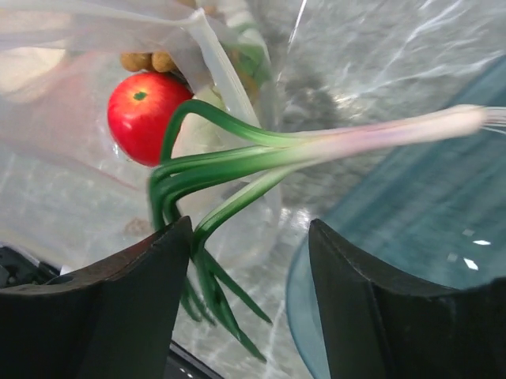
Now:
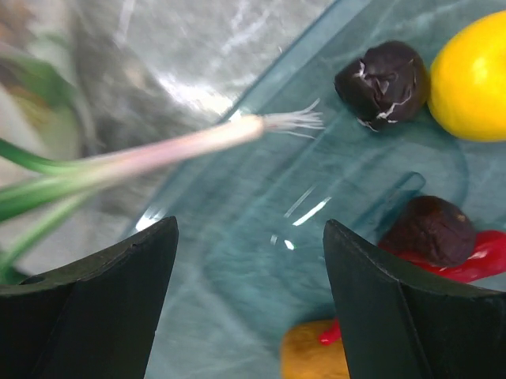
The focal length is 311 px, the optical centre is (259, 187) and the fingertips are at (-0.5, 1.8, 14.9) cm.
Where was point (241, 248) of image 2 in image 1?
[410, 258]
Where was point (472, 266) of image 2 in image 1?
out of view
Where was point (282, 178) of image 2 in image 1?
[471, 184]
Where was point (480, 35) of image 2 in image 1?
out of view
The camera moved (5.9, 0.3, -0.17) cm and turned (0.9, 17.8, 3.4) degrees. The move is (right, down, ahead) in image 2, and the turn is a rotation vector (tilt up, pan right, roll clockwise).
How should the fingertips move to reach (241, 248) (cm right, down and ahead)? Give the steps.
In image 1: (410, 258)
Lens distortion: small
Without the rotation = (410, 258) rotated by (-0.9, -17.8, -3.4) degrees = (307, 251)
Parallax in x = 307 − 241 = 66 px
Pixels from centre = 307 − 259 = 48 px
Depth = (focal length × move right − pixels from centre × move ahead) / parallax = (311 × 5.9 − 48 × (-0.17)) / 66 = (1834.9 − (-8.16)) / 66 = 1843.06 / 66 = 27.9 cm
Right of the camera = (x − centre x) × depth / focal length = (241 − 259) × 27.9 / 311 = -1.6 cm
Down from the camera = (y − centre y) × depth / focal length = (248 − 187) × 27.9 / 311 = 5.5 cm
From the fingertips = (right, down, depth) − fingertips = (-1.6, 5.5, 27.9) − (-0.5, 1.8, 14.9) = (-1.1, 3.7, 13.0) cm
If I closed now, would that point be between the fingertips? no
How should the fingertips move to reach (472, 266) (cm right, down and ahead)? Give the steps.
In image 1: out of view, so can't triangulate
Depth by eye ≈ 22.4 cm
Right of the camera ≈ 15.6 cm
Down from the camera ≈ 5.7 cm
From the fingertips = (right, down, depth) − fingertips = (15.6, 5.7, 22.4) − (-0.5, 1.8, 14.9) = (16.1, 3.9, 7.5) cm
If I closed now, would that point be between the fingertips? no
